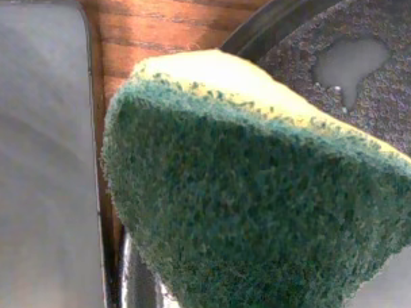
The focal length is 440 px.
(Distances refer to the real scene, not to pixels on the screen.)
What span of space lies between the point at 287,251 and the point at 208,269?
0.042ft

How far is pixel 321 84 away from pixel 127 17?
94 millimetres

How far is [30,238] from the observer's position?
22.6cm

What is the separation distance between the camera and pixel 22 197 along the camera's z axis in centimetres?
22.2

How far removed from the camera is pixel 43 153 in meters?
0.218

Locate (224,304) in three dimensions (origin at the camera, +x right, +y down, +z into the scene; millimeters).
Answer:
(3, 24, 69)

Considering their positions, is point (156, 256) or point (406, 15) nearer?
point (156, 256)

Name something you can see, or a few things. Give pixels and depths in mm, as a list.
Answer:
- sponge [249, 221]: 64 mm

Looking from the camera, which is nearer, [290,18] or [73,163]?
[290,18]

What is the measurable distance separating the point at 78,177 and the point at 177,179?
0.163m

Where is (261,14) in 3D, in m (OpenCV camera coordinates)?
(0.024, -0.059, 0.189)

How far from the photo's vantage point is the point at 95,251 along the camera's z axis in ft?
0.737

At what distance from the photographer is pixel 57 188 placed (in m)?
0.221

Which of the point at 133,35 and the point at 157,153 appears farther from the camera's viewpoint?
the point at 133,35

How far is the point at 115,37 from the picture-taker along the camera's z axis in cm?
21.0

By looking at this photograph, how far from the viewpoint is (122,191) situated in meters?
0.073

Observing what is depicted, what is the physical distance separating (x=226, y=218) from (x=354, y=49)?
0.163 metres

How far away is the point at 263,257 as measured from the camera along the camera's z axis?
2.57 inches
